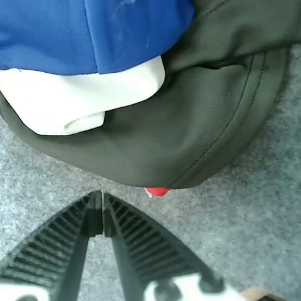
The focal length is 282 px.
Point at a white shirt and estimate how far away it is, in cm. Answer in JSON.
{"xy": [75, 101], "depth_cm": 15.0}
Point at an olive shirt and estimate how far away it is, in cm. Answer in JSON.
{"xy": [213, 120], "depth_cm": 14.7}
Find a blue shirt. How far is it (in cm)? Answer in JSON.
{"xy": [62, 32], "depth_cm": 11.6}
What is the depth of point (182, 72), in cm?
16.0
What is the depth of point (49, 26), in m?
0.115
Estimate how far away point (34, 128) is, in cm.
16.6
